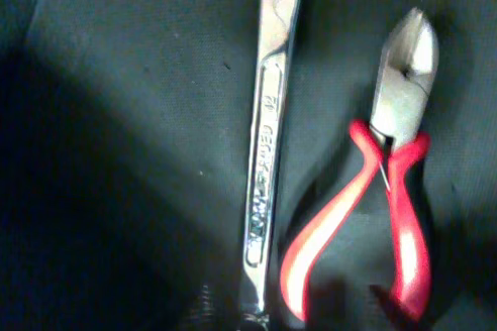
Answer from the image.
Prompt: Figure out whether the red pliers lies left or right of the hand.
Response: Right.

Prompt: Forward gap along the gripper's pointing direction between gripper tips and the red pliers? (Unit: cm)
Response: Around 1.6 centimeters.

